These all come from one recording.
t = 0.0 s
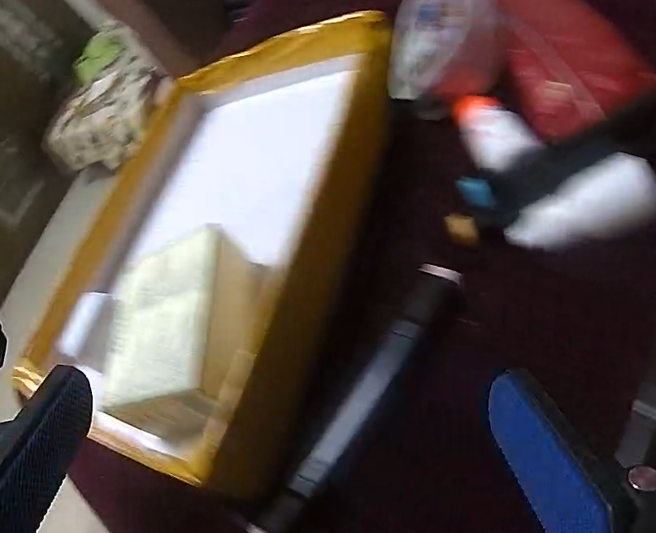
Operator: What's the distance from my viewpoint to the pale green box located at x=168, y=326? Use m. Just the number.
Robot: 0.23
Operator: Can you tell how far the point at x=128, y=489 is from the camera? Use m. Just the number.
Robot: 0.26
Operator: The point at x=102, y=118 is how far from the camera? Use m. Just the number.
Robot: 1.94
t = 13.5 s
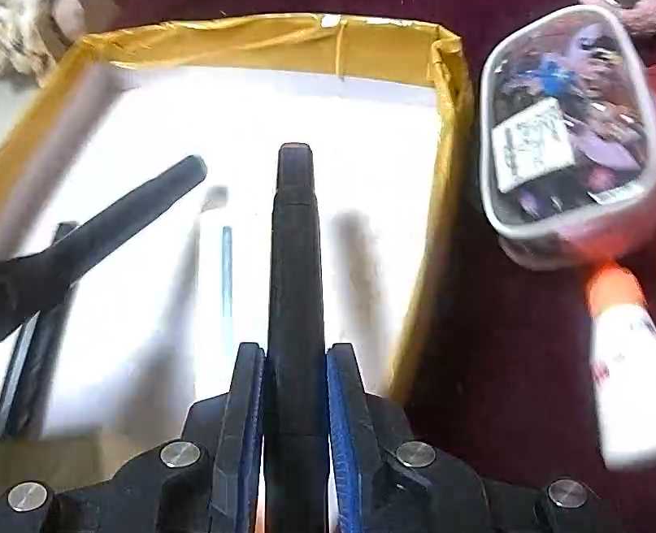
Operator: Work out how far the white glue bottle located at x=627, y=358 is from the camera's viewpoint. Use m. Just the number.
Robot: 0.13
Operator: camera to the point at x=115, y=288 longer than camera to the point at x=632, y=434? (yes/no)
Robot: Yes.
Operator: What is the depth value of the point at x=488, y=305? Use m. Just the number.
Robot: 0.17
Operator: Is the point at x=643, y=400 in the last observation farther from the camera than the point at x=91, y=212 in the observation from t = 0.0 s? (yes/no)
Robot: No.
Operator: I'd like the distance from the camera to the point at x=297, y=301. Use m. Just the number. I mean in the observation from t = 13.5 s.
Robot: 0.13
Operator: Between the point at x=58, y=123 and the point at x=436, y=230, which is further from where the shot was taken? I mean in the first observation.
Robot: point at x=58, y=123
